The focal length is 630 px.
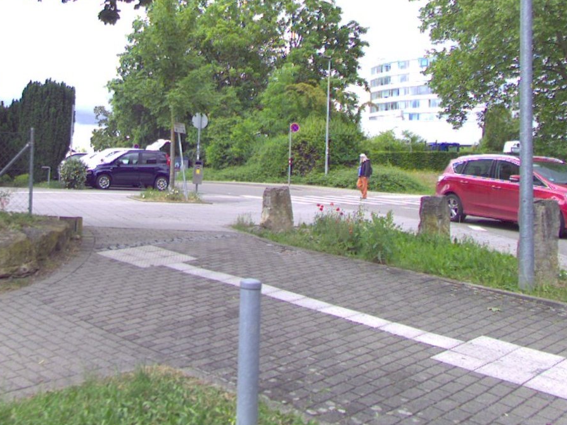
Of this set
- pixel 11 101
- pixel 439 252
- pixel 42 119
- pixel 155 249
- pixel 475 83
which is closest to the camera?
pixel 155 249

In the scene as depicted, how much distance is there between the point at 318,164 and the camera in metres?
33.1

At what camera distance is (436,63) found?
141 ft

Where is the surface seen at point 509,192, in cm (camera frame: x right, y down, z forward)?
(485, -47, 1533)

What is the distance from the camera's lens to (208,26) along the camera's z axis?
159 ft

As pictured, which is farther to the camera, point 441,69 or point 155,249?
point 441,69

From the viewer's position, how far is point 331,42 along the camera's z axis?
159 ft

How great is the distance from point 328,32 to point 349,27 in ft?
5.01

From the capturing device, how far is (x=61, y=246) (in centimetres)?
728

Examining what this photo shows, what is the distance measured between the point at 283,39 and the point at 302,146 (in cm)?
1268

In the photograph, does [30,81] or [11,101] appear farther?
[11,101]

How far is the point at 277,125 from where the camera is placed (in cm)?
3686

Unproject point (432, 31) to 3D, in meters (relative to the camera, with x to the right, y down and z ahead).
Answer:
(10.11, -12.17, 46.01)

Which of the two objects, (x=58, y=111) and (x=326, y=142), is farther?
(x=326, y=142)

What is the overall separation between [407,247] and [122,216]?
4916 millimetres

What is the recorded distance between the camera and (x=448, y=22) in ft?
136

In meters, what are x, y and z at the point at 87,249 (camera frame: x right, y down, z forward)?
(-2.37, 0.45, 7.46)

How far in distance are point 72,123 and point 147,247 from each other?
58.9 ft

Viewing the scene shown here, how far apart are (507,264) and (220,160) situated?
34.6 metres

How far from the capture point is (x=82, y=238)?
7.97 meters

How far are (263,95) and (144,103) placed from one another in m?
25.5

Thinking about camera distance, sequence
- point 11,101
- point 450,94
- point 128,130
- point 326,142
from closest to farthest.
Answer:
point 11,101, point 326,142, point 450,94, point 128,130

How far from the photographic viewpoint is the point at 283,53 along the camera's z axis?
158 feet
